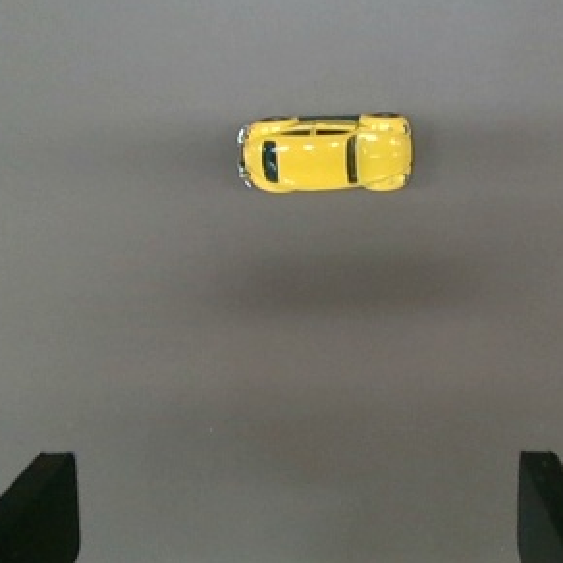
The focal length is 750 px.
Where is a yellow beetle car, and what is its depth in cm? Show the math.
Location: (288, 153)
Opposite edges: (239, 154), (411, 150)
Size in pixels = √((411 - 239)² + (154 - 150)²) = 172 px
Actual size ≈ 10.7 cm
Depth = focal length × actual size / size in pixels = 750 × 10.7 / 172 = 46.7 cm
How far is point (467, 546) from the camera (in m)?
0.556
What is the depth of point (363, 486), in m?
0.545
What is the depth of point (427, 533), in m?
0.554
